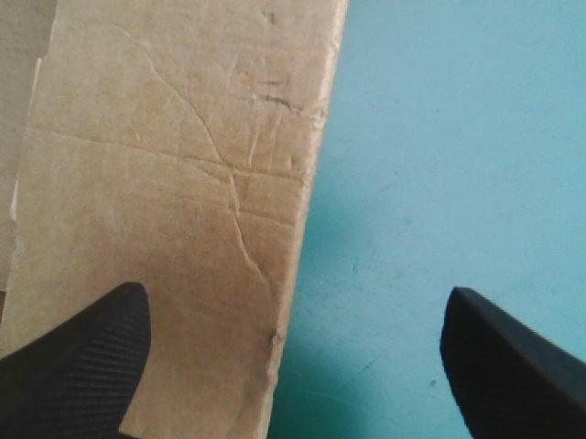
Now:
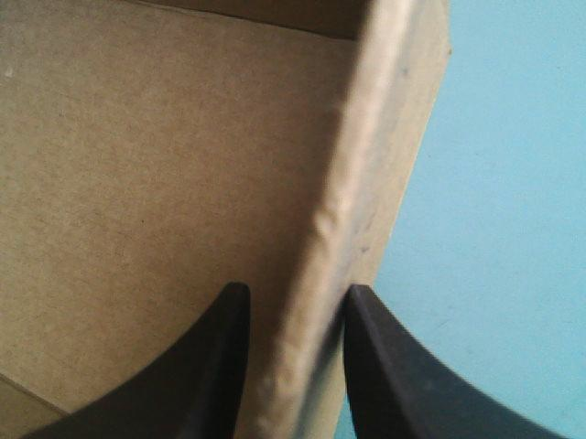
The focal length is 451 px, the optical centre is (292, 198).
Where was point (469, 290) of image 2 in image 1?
[399, 152]
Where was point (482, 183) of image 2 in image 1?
[437, 31]
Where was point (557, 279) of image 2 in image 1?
[496, 151]
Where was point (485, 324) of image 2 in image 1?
[410, 190]
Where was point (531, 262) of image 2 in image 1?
[472, 129]
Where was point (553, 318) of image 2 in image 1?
[483, 193]
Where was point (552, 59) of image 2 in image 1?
out of view
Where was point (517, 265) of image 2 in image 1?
[457, 131]
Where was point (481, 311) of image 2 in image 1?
[407, 176]
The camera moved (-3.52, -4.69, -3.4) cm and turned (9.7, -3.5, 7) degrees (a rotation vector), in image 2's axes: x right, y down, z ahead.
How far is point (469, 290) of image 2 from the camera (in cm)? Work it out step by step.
In image 1: (399, 152)
Lens distortion: small
With the camera's turn undone = (399, 152) rotated by (-9.7, 3.5, -7) degrees = (426, 214)
Parallax in y = 214 − 290 = -76 px
Pixels from centre = 214 − 198 = 16 px
Depth = (focal length × move down − pixels from centre × move ahead) / parallax = (451 × (-4.69) − 16 × (-3.4)) / (-76) = (-2115.19 − (-54.4)) / (-76) = -2060.79 / (-76) = 27.1 cm
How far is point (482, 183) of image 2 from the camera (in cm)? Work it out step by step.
In image 1: (437, 31)
Lens distortion: small
With the camera's turn undone = (437, 31) rotated by (-9.7, 3.5, -7) degrees = (444, 94)
Parallax in y = 94 − 183 = -89 px
Pixels from centre = 94 − 198 = -104 px
Depth = (focal length × move down − pixels from centre × move ahead) / parallax = (451 × (-4.69) − (-104) × (-3.4)) / (-89) = (-2115.19 − 353.6) / (-89) = -2468.79 / (-89) = 27.7 cm
